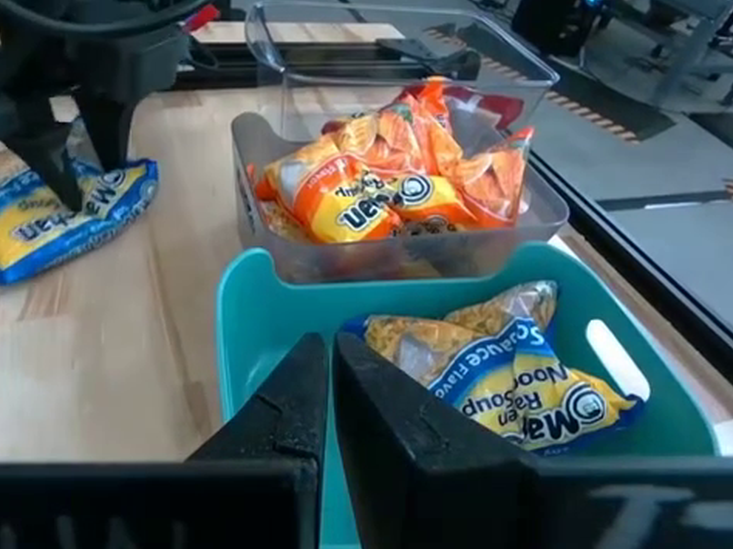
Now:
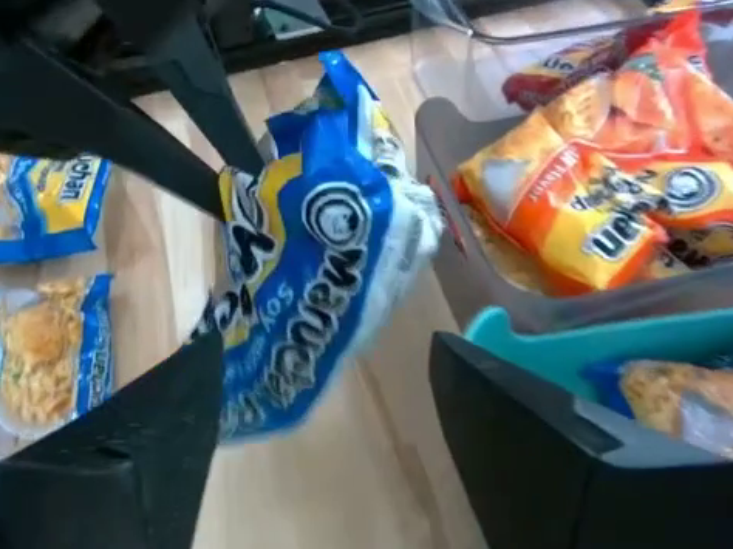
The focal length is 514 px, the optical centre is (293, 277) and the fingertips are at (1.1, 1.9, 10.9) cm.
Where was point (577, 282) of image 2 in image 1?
[330, 243]
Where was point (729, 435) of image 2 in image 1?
[426, 362]
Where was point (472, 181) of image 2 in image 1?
[272, 177]
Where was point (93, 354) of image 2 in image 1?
out of view
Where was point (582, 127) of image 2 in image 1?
[355, 145]
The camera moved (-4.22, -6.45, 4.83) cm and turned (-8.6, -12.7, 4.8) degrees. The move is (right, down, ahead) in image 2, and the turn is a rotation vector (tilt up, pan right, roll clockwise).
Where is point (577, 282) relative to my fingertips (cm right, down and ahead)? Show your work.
Match in image 1: (330, 243)
Lens distortion: small
Corrected for the turn = (330, 243) rotated by (8.6, 12.7, -4.8) degrees = (444, 153)
Disparity in x = 444 - 577 = -133 px
Pixels from centre = 444 - 293 = 151 px
Depth = (focal length * move right - pixels from centre * move ahead) / disparity = (514 * (-4.22) - 151 * 4.83) / (-133) = (-2169.08 - 729.33) / (-133) = -2898.41 / (-133) = 21.8 cm
Right of the camera ~ 12.2 cm
Down from the camera ~ 0.2 cm
From the fingertips = (right, down, depth) - fingertips = (12.2, 0.2, 21.8) - (1.1, 1.9, 10.9) = (11.1, -1.7, 10.9) cm
If I closed now, would that point be between the fingertips? no
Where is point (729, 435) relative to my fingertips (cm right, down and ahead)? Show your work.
Match in image 1: (426, 362)
Lens distortion: small
Corrected for the turn = (426, 362) rotated by (8.6, 12.7, -4.8) degrees = (559, 271)
Disparity in x = 559 - 729 = -170 px
Pixels from centre = 559 - 293 = 266 px
Depth = (focal length * move right - pixels from centre * move ahead) / disparity = (514 * (-4.22) - 266 * 4.83) / (-170) = (-2169.08 - 1284.78) / (-170) = -3453.86 / (-170) = 20.3 cm
Right of the camera ~ 17.5 cm
Down from the camera ~ 6.4 cm
From the fingertips = (right, down, depth) - fingertips = (17.5, 6.4, 20.3) - (1.1, 1.9, 10.9) = (16.4, 4.5, 9.4) cm
If I closed now, would that point be between the fingertips? no
